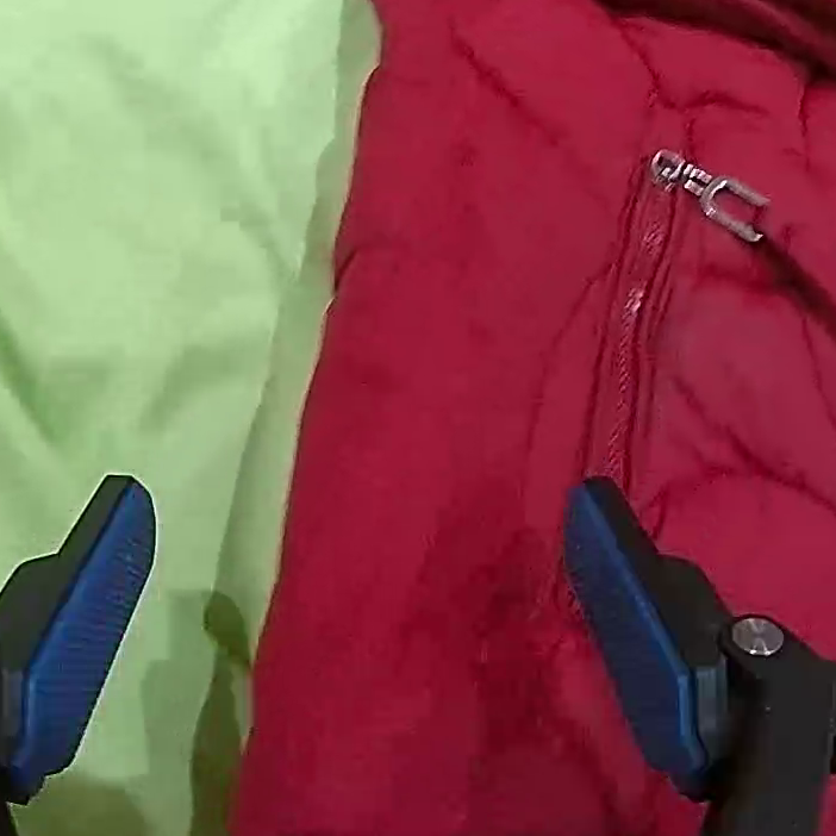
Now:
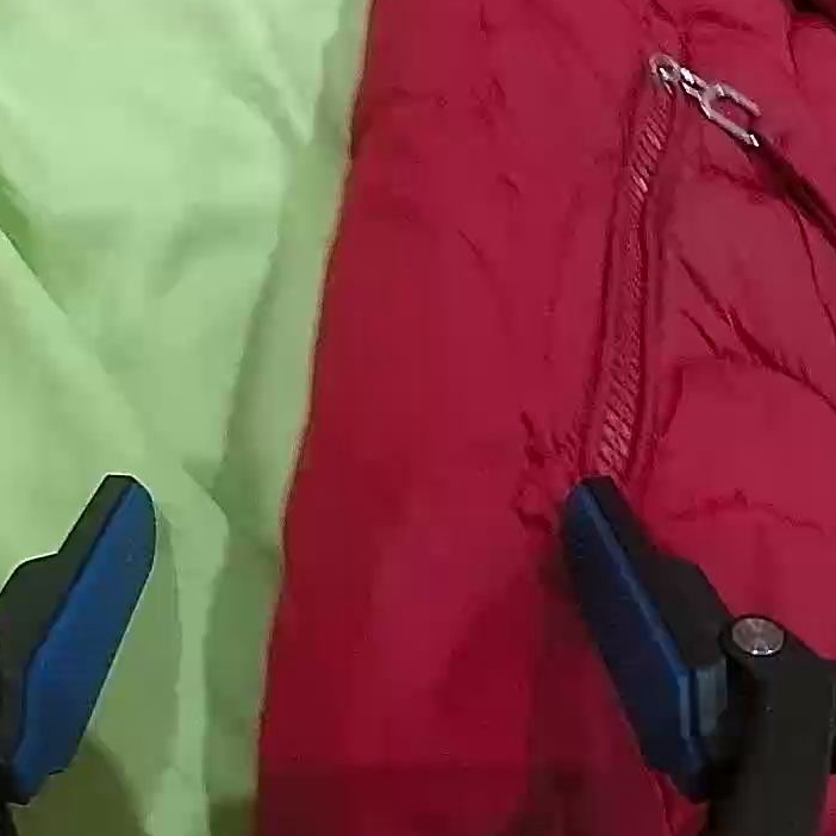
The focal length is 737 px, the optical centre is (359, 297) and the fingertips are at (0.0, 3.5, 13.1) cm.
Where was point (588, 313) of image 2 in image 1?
[570, 447]
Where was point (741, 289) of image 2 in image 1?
[737, 402]
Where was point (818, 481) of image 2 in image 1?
[813, 590]
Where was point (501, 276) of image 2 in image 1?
[485, 412]
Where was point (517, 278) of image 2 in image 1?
[501, 413]
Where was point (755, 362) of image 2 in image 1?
[751, 475]
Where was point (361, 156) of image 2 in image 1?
[347, 280]
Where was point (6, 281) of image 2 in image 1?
[4, 425]
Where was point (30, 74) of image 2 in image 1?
[27, 206]
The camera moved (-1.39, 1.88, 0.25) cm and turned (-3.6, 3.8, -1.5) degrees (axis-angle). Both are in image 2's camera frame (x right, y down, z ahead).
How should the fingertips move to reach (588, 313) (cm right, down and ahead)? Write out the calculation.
In image 1: (570, 447)
Lens distortion: small
Corrected for the turn = (570, 447) rotated by (3.6, -3.8, 1.5) degrees = (513, 402)
Shift in y = 402 − 313 = 89 px
Pixels from centre = 402 − 297 = 105 px
Depth = (focal length × move down − pixels from centre × move ahead) ÷ shift = (737 × 1.88 − 105 × 0.25) ÷ 89 = (1385.56 − 26.25) ÷ 89 = 1359.31 ÷ 89 = 15.3 cm
Right of the camera ≈ 4.9 cm
Down from the camera ≈ 0.4 cm
Offset = (right, down, depth) − fingertips = (4.9, 0.4, 15.3) − (0.0, 3.5, 13.1) = (4.9, -3.1, 2.2) cm
Between the fingers? no
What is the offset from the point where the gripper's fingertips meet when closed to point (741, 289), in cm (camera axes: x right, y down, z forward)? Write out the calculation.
In image 1: (737, 402)
Lens distortion: too large to triangulate
Depth ≈ 16.4 cm
Right of the camera ≈ 9.4 cm
Down from the camera ≈ -0.2 cm
Offset = (right, down, depth) − fingertips = (9.4, -0.2, 16.4) − (0.0, 3.5, 13.1) = (9.4, -3.7, 3.3) cm
Between the fingers? no
